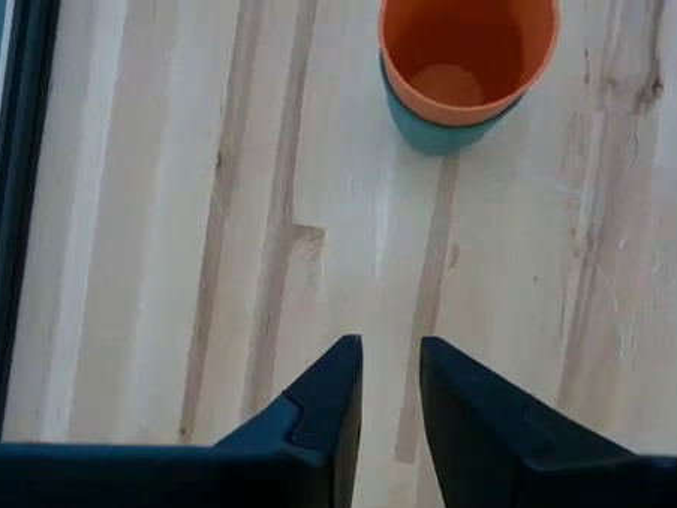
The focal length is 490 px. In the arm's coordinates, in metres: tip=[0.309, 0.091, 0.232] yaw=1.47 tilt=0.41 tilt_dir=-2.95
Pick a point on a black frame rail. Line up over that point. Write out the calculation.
Black frame rail: at (3, 225)
Where the gripper would land: (402, 317)
Error right in the image ≈ -0.298 m
Error up in the image ≈ 0.068 m
Image right, in the arm's axes = (cos(yaw), sin(yaw)) = (cos(1.47), sin(1.47)) = (0.101, 0.995)
Image up, in the arm's axes = (-sin(yaw), cos(yaw)) = (-0.995, 0.101)
Move = error right × image right + error up × image up = -0.298 × (0.101, 0.995) + 0.068 × (-0.995, 0.101) = (-0.098, -0.290) m
Goal = tip + move = (0.309, 0.091) + (-0.098, -0.290) = (0.211, -0.199) m
Distance to move = √((-0.098)² + (-0.290)²) = 0.306 m
Lined up before moving (within 0.02 m)? 0.306 ≥ 0.02, so no
